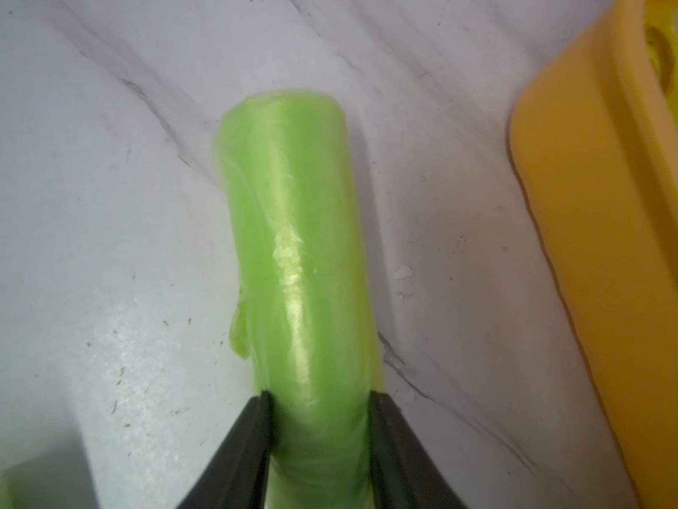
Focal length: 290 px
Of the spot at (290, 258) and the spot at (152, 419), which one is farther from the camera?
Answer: spot at (152, 419)
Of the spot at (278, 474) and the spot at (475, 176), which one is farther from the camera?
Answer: spot at (475, 176)
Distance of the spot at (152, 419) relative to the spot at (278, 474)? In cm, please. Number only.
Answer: 6.4
